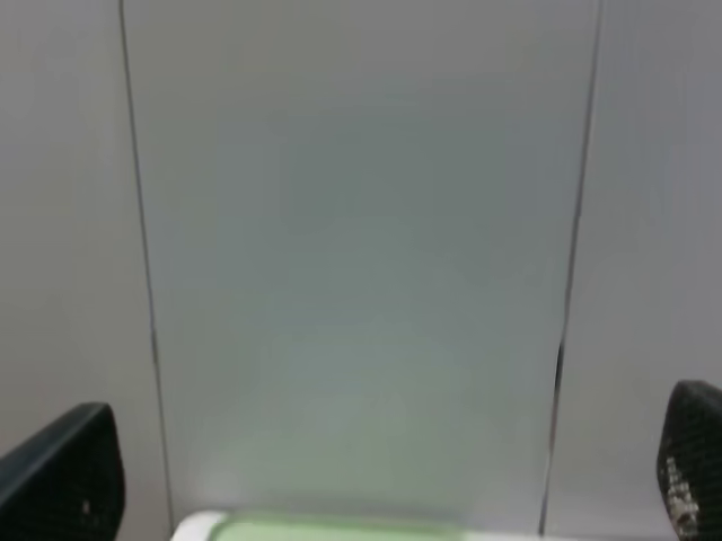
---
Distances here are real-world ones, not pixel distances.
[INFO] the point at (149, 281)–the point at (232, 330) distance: 0.082 m
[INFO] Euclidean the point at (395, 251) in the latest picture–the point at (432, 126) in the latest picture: 0.105 m
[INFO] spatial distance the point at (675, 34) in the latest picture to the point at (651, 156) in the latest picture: 0.085 m
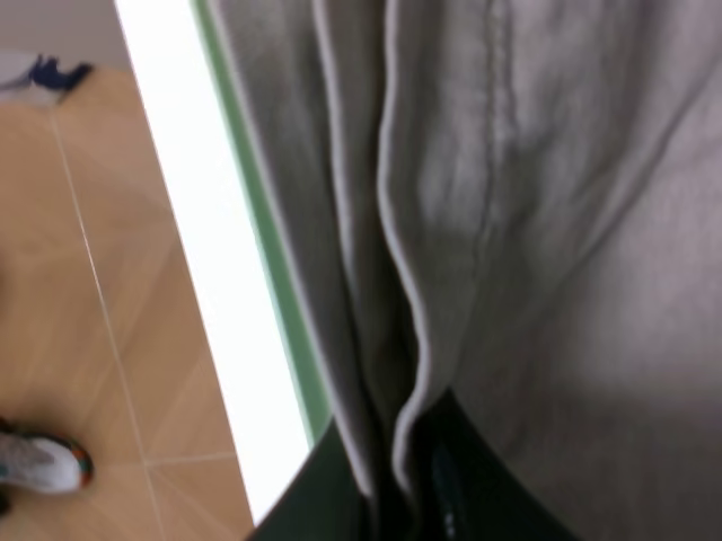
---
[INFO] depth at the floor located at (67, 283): 1.029 m
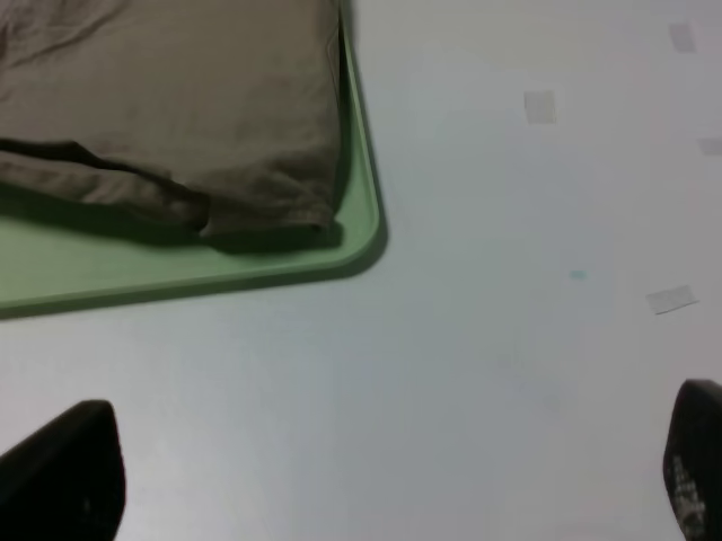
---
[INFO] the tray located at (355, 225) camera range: 0.396 m
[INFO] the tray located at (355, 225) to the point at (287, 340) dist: 0.079 m
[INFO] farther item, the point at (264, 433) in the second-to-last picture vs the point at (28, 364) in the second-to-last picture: the point at (28, 364) in the second-to-last picture
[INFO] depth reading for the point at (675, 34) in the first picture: 0.477 m
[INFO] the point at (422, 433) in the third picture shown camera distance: 0.340 m
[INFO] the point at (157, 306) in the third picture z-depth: 0.376 m
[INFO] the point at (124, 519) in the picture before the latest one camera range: 1.061 m
